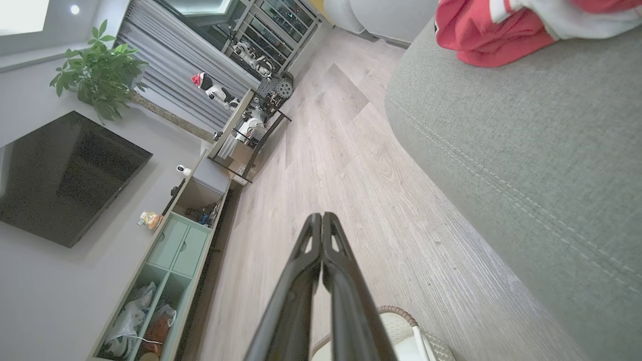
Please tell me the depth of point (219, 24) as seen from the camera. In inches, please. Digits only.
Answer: 136.4
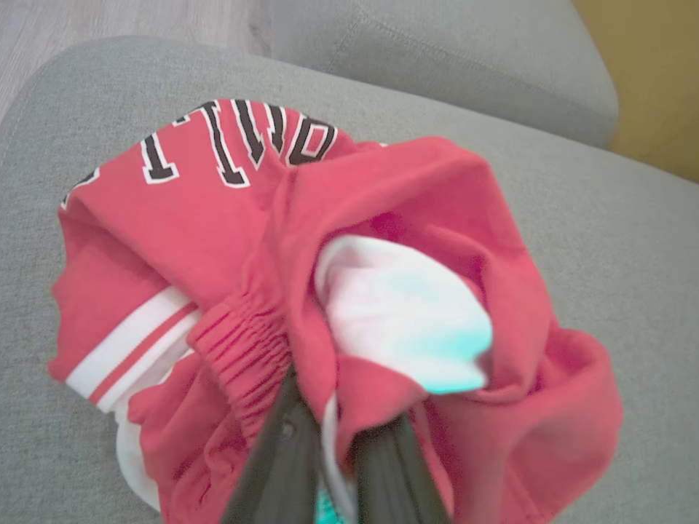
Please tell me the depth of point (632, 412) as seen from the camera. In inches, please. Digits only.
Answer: 13.6
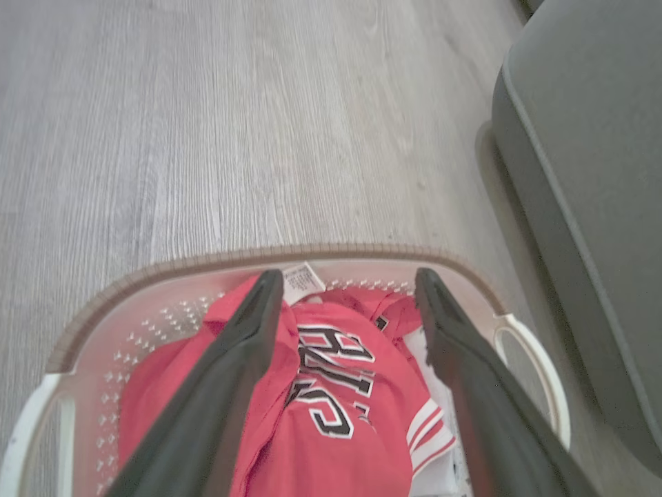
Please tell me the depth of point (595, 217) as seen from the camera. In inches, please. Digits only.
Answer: 12.5
